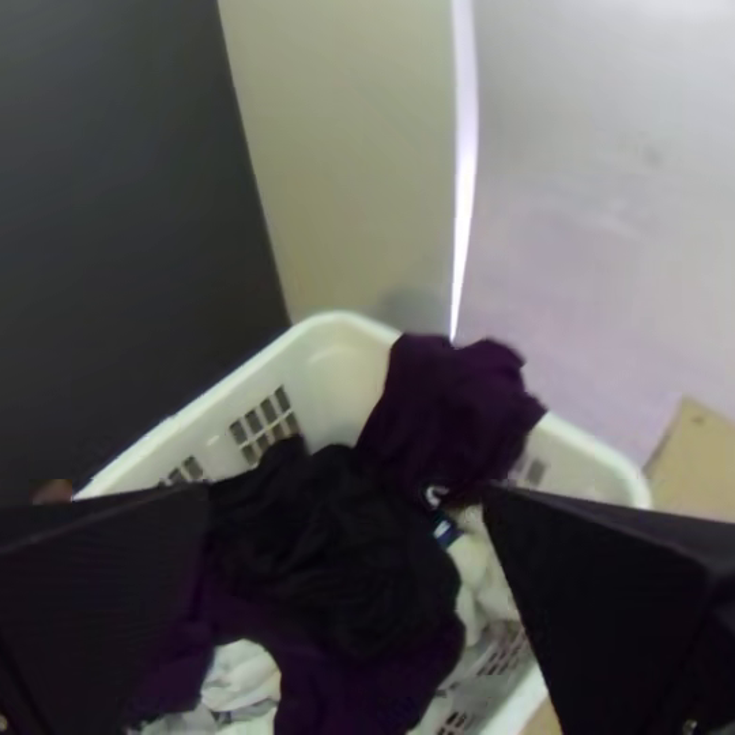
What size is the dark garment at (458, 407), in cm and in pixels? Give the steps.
Physical size ~ 18.3 cm
Opposite edges: (423, 504), (484, 339)
Size in the image = sqrt((484 - 423)**2 + (504 - 339)**2) = 176 px
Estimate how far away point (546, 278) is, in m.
0.60
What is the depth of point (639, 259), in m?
0.47
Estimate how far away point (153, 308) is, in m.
0.96
